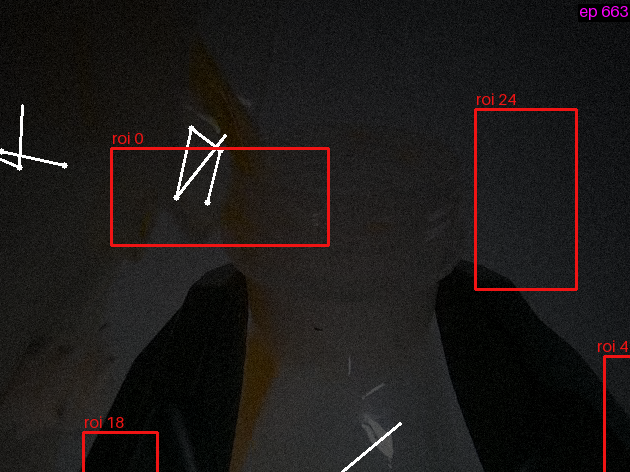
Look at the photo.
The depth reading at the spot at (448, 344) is 3.2 in.
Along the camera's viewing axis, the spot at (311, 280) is 3.1 in out.
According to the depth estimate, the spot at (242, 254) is 3.3 in from the camera.
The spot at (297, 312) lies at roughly 3.2 in from the camera.
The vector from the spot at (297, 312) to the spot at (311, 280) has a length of 0.3 in.
